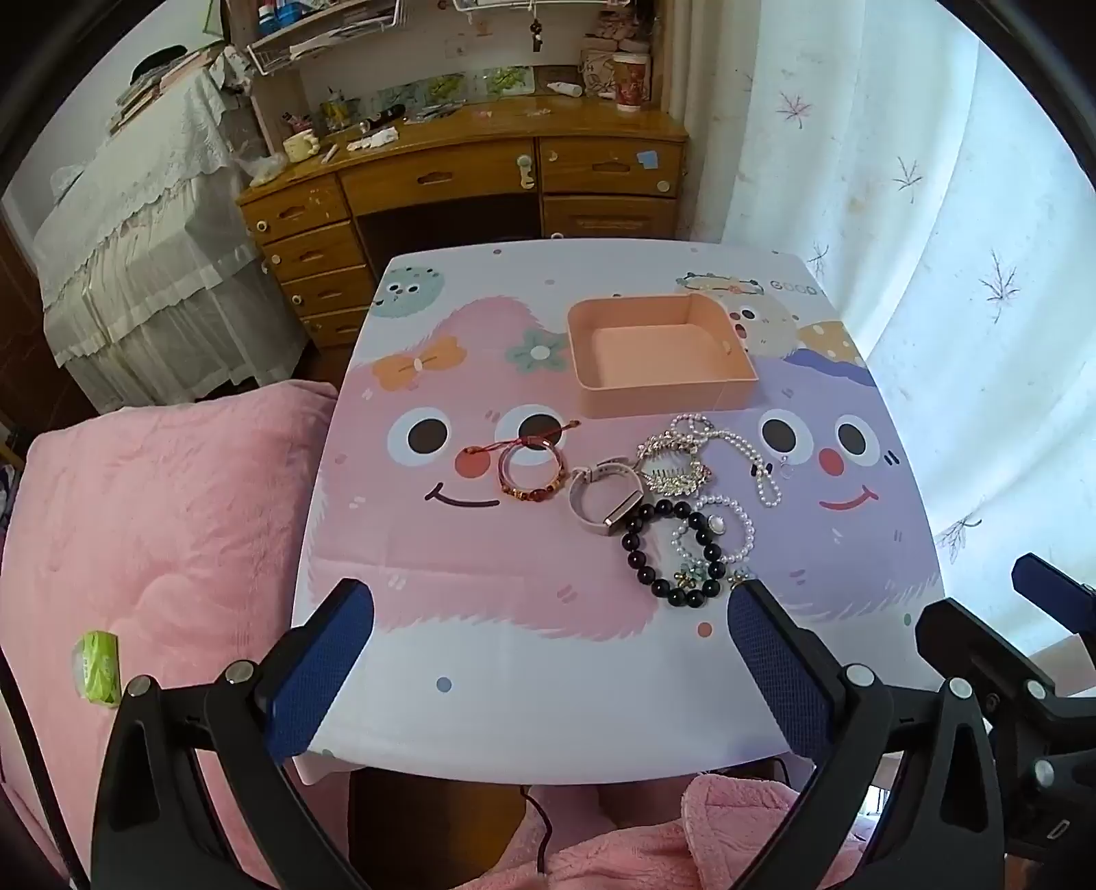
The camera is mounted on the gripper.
Operator: From the peach tray near (671, 353) to the pink-strapped watch near (583, 477): what is the 3D move in camera-relative left/right, up/down and forward/back?
Robot: left: 4.2 in, down: 5.3 in and back: 2.8 in
Operator: width of the pink-strapped watch less than 5 in?
Robot: yes
Operator: Camera-relative depth: does the wooden dresser move closer or farther to get to the pink-strapped watch?
Robot: closer
Operator: To get to the wooden dresser, does the pink-strapped watch need to travel up or down in the frame?
Robot: up
